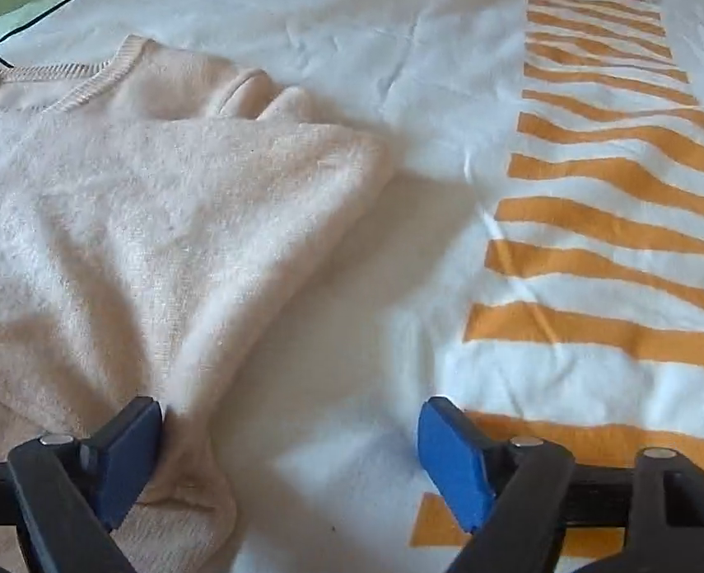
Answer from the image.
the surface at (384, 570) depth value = 0.123 meters.
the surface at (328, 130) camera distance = 0.210 meters.
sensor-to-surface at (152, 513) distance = 0.126 meters.
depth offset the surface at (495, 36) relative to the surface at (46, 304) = 0.157 meters.
